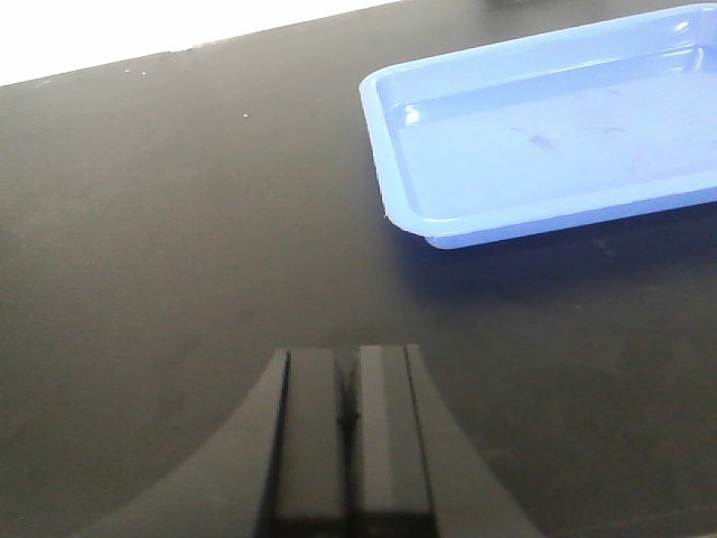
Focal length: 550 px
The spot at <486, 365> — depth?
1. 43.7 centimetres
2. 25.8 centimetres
2. 25.8 centimetres
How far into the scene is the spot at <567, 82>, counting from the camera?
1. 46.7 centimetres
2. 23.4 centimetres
1. 46.7 centimetres
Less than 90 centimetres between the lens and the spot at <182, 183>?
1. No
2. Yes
2. Yes
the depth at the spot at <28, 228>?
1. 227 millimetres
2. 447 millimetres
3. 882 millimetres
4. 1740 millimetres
2. 447 millimetres
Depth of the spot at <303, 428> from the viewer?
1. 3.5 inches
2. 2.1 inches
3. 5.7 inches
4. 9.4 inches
1. 3.5 inches
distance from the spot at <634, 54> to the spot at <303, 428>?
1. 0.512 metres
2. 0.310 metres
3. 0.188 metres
1. 0.512 metres
